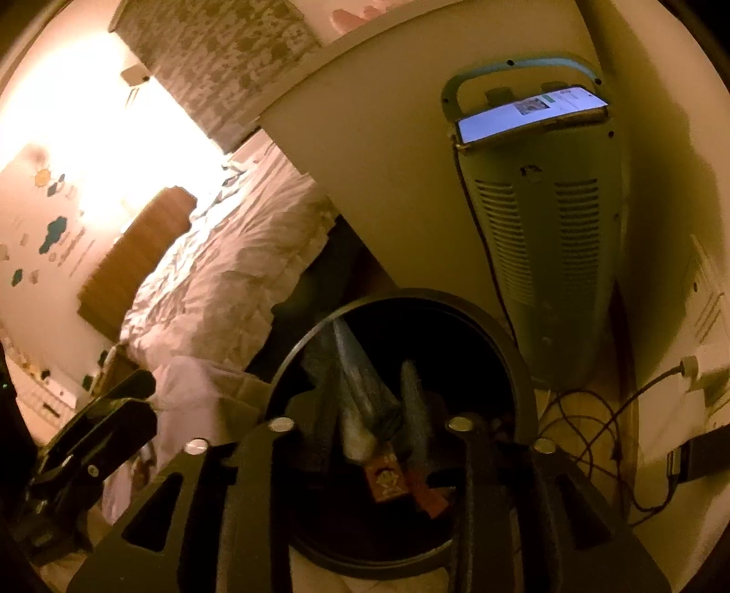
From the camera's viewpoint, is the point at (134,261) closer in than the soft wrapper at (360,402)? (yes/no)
no

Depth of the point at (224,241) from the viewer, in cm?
around 112.7 centimeters

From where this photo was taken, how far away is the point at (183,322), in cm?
around 66.1 centimeters

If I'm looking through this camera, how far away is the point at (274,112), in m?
around 0.394 meters

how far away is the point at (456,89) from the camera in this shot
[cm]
around 25.6 centimeters

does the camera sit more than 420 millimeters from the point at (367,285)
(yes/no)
yes

